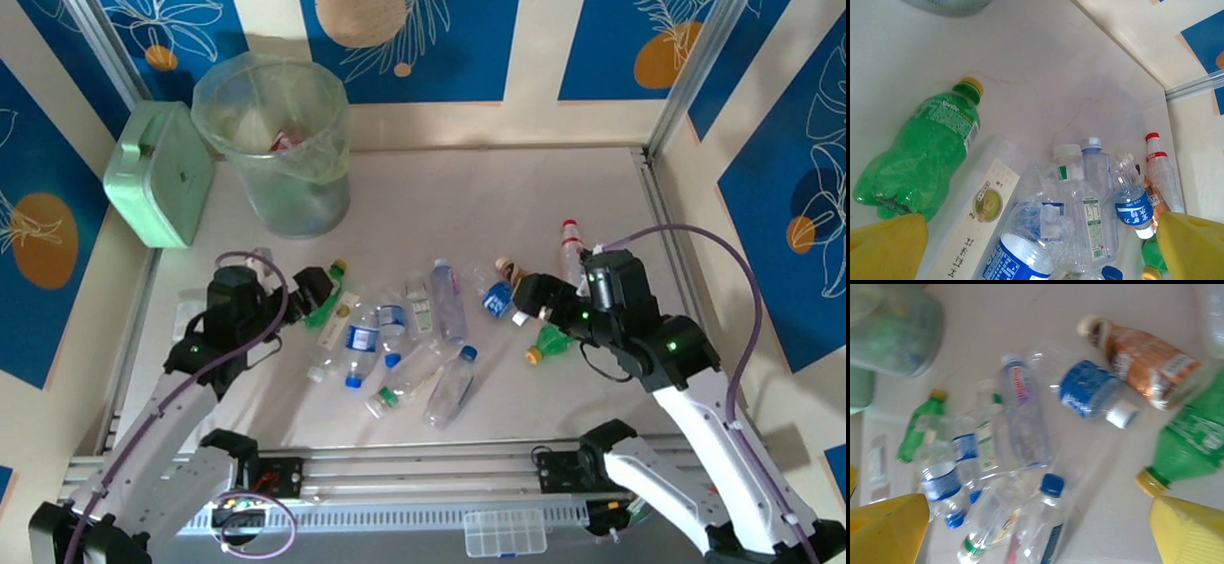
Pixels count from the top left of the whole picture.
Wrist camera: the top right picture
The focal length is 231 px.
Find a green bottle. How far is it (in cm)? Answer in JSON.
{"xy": [921, 152], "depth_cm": 17.2}
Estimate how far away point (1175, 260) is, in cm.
8.2
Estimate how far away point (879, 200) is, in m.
0.151
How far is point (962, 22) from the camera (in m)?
0.301
